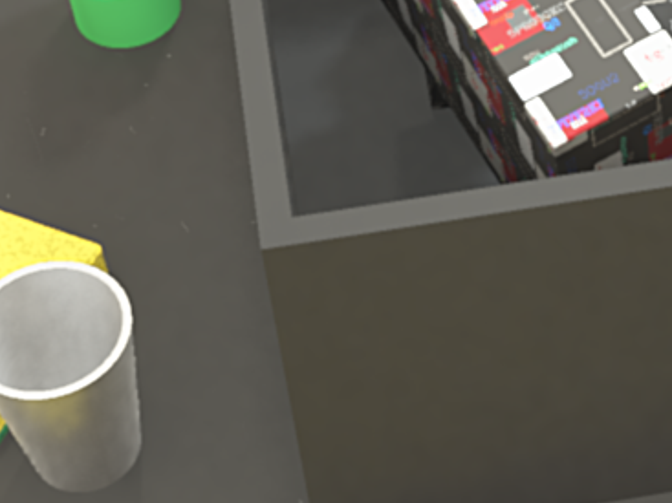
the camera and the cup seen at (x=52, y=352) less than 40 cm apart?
nope

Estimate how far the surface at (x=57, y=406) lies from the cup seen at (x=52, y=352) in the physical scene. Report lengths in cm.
approx. 7.5 cm

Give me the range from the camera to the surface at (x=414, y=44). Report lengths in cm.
approx. 95.3 cm

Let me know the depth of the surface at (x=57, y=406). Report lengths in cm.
approx. 84.1 cm

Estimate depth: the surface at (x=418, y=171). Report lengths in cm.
approx. 101.2 cm

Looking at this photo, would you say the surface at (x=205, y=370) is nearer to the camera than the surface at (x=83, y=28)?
yep

